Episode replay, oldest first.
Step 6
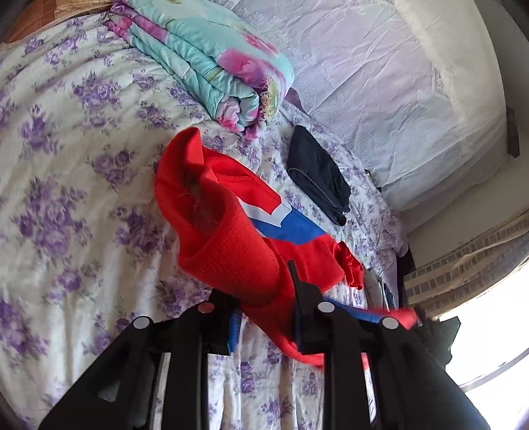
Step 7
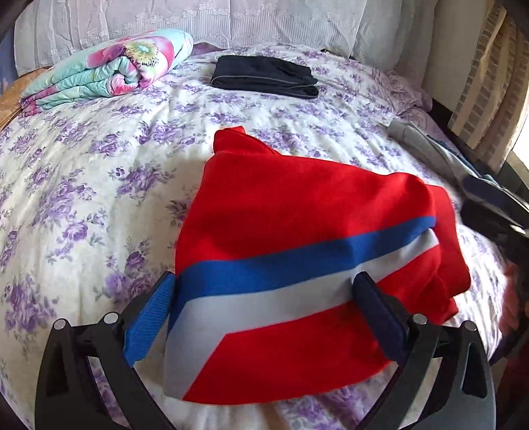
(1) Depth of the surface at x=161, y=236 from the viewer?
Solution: 141 mm
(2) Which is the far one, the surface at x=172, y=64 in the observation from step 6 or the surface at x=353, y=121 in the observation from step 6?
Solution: The surface at x=353, y=121 in the observation from step 6
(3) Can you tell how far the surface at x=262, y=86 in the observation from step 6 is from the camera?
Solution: 307 mm
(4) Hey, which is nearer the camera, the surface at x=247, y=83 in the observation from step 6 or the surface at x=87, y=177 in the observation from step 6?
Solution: The surface at x=87, y=177 in the observation from step 6
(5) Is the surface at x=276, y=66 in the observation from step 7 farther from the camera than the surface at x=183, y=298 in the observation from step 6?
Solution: Yes
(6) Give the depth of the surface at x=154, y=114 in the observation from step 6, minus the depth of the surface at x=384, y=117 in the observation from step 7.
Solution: -295 mm
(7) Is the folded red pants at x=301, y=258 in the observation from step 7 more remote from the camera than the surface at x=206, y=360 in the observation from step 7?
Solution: Yes
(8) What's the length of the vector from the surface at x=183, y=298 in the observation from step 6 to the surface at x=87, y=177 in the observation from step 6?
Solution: 147 mm
